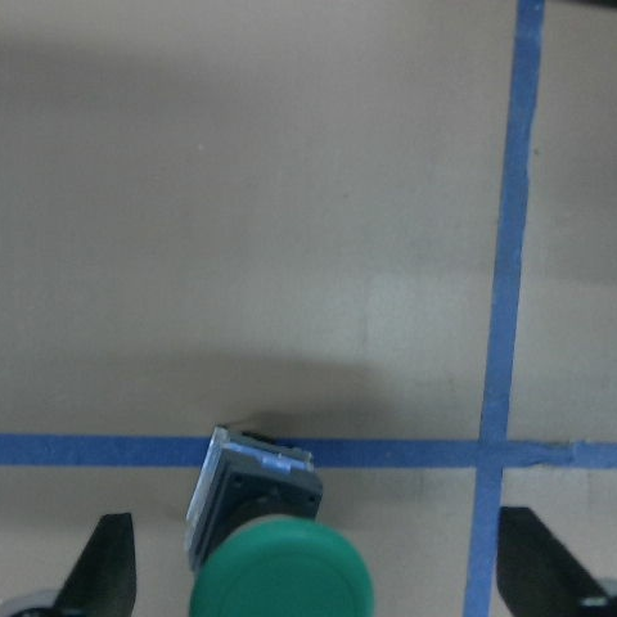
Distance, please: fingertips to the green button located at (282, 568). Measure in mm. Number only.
23
